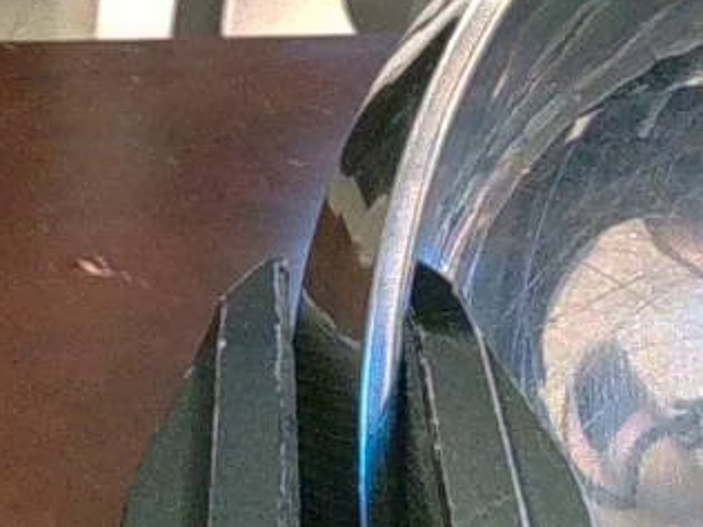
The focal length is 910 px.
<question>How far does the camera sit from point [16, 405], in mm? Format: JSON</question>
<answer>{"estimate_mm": 316}</answer>
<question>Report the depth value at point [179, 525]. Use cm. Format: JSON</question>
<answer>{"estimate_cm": 7.3}</answer>
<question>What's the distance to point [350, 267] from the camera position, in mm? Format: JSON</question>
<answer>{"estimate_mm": 85}</answer>
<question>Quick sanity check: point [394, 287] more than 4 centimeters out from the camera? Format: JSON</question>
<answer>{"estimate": true}</answer>
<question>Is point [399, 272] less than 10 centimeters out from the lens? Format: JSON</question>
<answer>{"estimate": true}</answer>
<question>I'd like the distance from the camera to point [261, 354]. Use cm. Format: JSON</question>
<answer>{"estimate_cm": 8.5}</answer>
